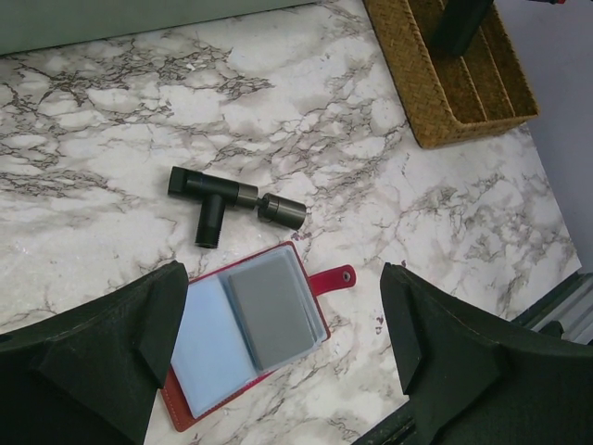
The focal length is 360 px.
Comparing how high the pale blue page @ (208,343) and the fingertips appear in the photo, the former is lower.
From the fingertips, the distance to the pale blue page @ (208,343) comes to 17.5 centimetres.
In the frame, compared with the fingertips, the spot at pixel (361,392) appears lower.
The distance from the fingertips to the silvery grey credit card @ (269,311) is 17.8 centimetres.
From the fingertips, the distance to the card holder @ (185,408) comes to 19.3 centimetres.
